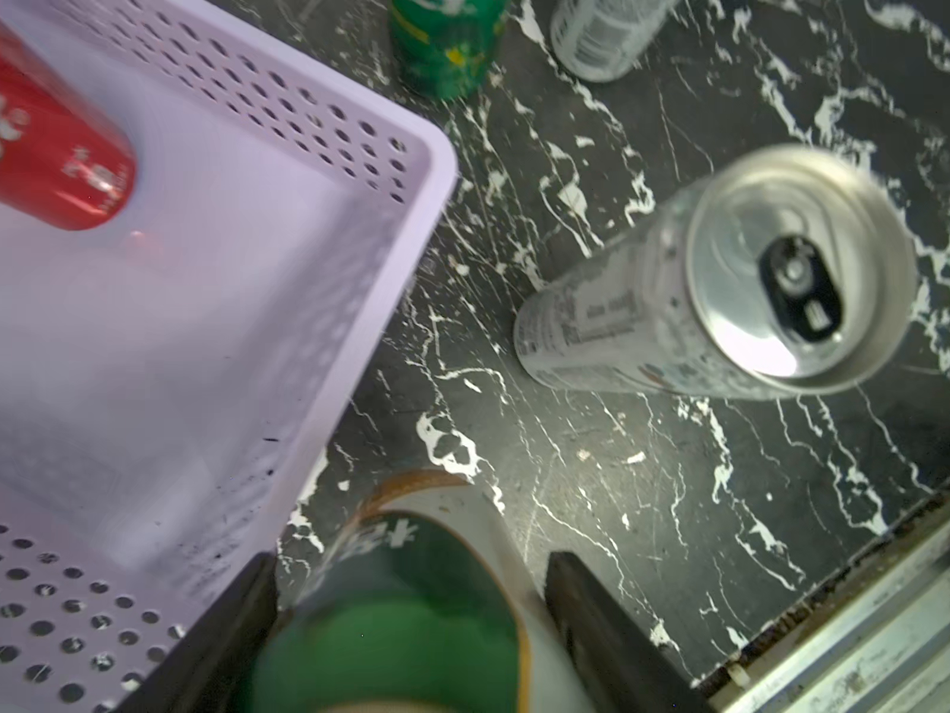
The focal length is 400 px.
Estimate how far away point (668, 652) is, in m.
0.225
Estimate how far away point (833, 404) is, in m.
0.237
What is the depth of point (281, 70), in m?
0.167
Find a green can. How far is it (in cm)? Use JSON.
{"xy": [443, 33], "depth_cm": 19.4}
